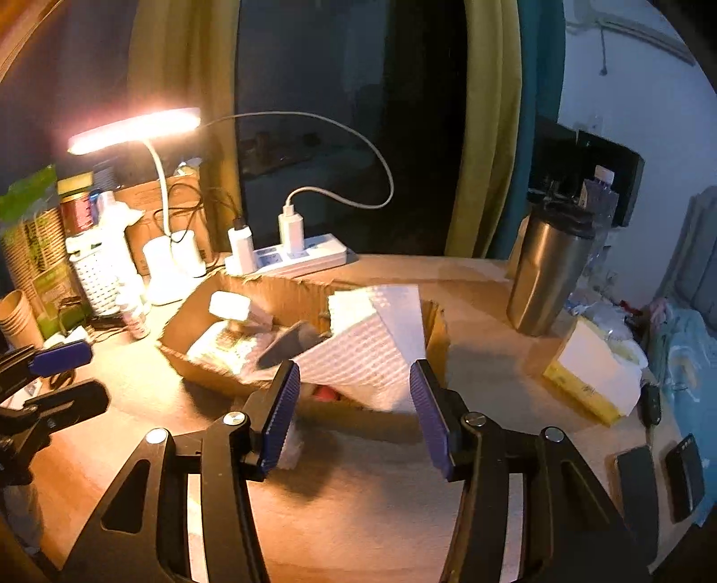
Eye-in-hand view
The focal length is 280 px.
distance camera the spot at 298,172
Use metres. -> The spot at 298,172 sits about 0.600 metres away.
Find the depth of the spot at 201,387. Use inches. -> I'd estimate 9.8 inches.
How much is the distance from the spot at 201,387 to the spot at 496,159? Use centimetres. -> Around 94.2 centimetres.
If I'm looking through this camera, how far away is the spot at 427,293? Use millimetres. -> Somewhere near 390 millimetres.
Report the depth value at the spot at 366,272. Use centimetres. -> It's about 43.2 centimetres away.
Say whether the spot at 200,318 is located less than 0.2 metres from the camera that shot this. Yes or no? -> no
